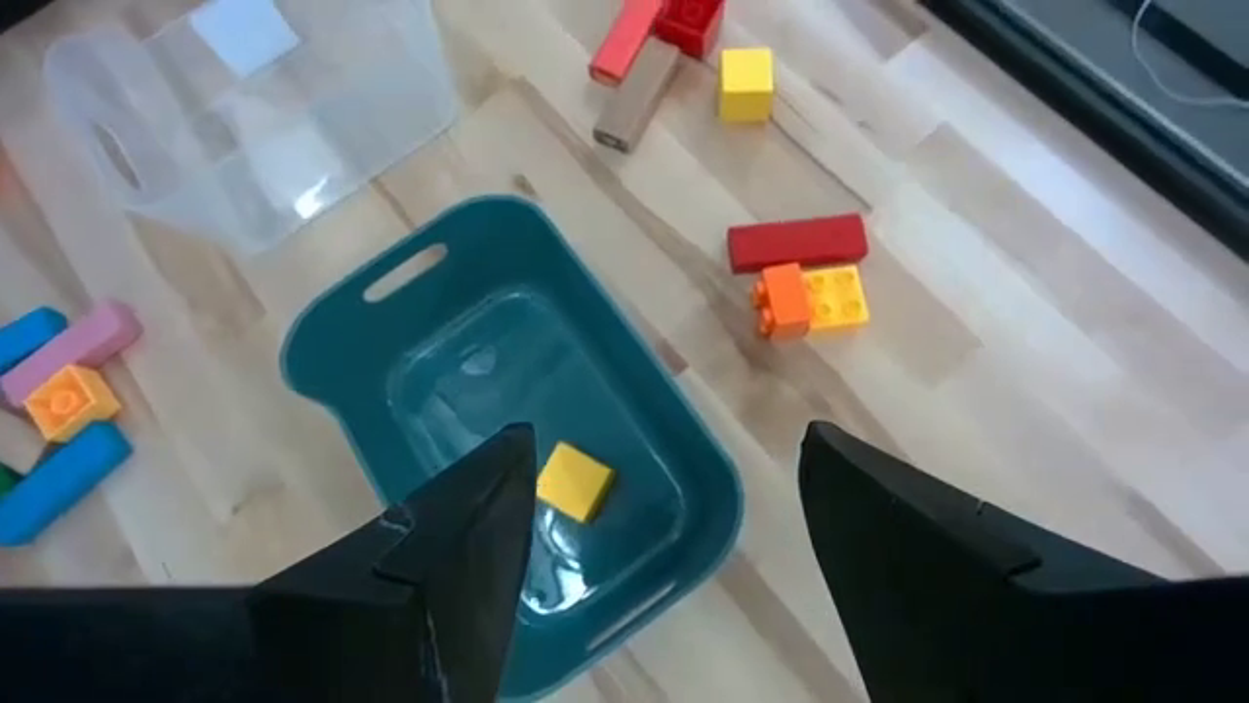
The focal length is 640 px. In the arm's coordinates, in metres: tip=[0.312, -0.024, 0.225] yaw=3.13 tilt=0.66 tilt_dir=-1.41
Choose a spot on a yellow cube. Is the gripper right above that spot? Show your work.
Yellow cube: at (574, 479)
Spot straight below the gripper: (697, 509)
Offset right in the image ~ -0.059 m
Offset up in the image ~ 0.014 m
Image right, in the arm's axes = (cos(yaw), sin(yaw)) = (cos(3.13), sin(3.13)) = (-1.000, 0.012)
Image up, in the arm's axes = (-sin(yaw), cos(yaw)) = (-0.012, -1.000)
Move = offset right * image right + offset up * image up = -0.059 * (-1.000, 0.012) + 0.014 * (-0.012, -1.000) = (0.059, -0.015) m
Goal = tip + move = (0.312, -0.024) + (0.059, -0.015) = (0.371, -0.039) m
Distance to move = sqrt(0.059**2 + (-0.015)**2) = 0.061 m
Lined up (within 0.02 m)? 0.061 >= 0.02, so no
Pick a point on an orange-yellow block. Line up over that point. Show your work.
Orange-yellow block: at (71, 401)
Spot straight below the gripper: (697, 509)
Offset right in the image ~ -0.359 m
Offset up in the image ~ 0.058 m
Image right, in the arm's axes = (cos(yaw), sin(yaw)) = (cos(3.13), sin(3.13)) = (-1.000, 0.012)
Image up, in the arm's axes = (-sin(yaw), cos(yaw)) = (-0.012, -1.000)
Move = offset right * image right + offset up * image up = -0.359 * (-1.000, 0.012) + 0.058 * (-0.012, -1.000) = (0.358, -0.062) m
Goal = tip + move = (0.312, -0.024) + (0.358, -0.062) = (0.670, -0.086) m
Distance to move = sqrt(0.358**2 + (-0.062)**2) = 0.363 m
Lined up before the move (within 0.02 m)? 0.363 >= 0.02, so no
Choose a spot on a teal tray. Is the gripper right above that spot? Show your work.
Teal tray: at (496, 344)
Spot straight below the gripper: (697, 509)
Offset right in the image ~ -0.113 m
Offset up in the image ~ 0.093 m
Image right, in the arm's axes = (cos(yaw), sin(yaw)) = (cos(3.13), sin(3.13)) = (-1.000, 0.012)
Image up, in the arm's axes = (-sin(yaw), cos(yaw)) = (-0.012, -1.000)
Move = offset right * image right + offset up * image up = -0.113 * (-1.000, 0.012) + 0.093 * (-0.012, -1.000) = (0.112, -0.094) m
Goal = tip + move = (0.312, -0.024) + (0.112, -0.094) = (0.424, -0.118) m
Distance to move = sqrt(0.112**2 + (-0.094)**2) = 0.146 m
Lined up (within 0.02 m)? 0.146 >= 0.02, so no
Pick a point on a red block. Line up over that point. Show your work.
Red block: at (826, 241)
Spot straight below the gripper: (697, 509)
Offset right in the image ~ 0.075 m
Offset up in the image ~ 0.147 m
Image right, in the arm's axes = (cos(yaw), sin(yaw)) = (cos(3.13), sin(3.13)) = (-1.000, 0.012)
Image up, in the arm's axes = (-sin(yaw), cos(yaw)) = (-0.012, -1.000)
Move = offset right * image right + offset up * image up = 0.075 * (-1.000, 0.012) + 0.147 * (-0.012, -1.000) = (-0.077, -0.146) m
Goal = tip + move = (0.312, -0.024) + (-0.077, -0.146) = (0.235, -0.170) m
Distance to move = sqrt((-0.077)**2 + (-0.146)**2) = 0.165 m
Lined up before the move (within 0.02 m)? 0.165 >= 0.02, so no
